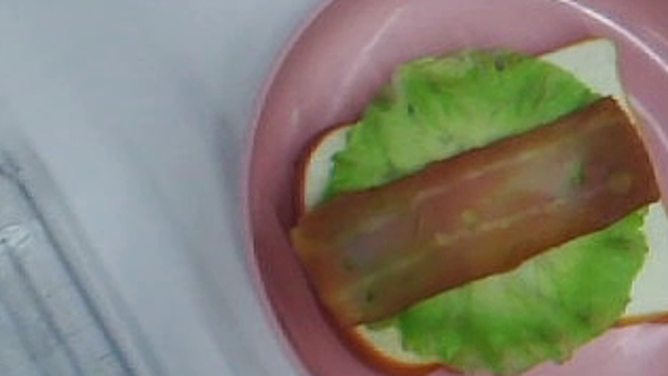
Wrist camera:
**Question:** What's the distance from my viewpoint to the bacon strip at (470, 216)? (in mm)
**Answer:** around 356mm

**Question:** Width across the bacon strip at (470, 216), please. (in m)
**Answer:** around 0.042m

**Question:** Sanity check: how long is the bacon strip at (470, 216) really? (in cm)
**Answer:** around 12.5cm

